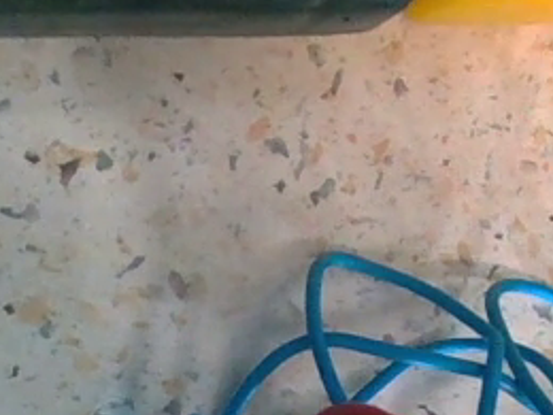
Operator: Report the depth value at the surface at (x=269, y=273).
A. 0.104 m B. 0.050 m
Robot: A. 0.104 m
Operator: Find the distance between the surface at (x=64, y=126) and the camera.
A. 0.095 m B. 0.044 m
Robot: A. 0.095 m
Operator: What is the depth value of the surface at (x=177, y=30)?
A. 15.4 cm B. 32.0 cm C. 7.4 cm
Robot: C. 7.4 cm
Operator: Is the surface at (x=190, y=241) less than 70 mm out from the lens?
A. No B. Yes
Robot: A. No
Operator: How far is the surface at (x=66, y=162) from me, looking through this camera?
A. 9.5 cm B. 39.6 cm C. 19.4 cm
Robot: A. 9.5 cm
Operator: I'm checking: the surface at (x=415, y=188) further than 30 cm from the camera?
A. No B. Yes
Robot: A. No
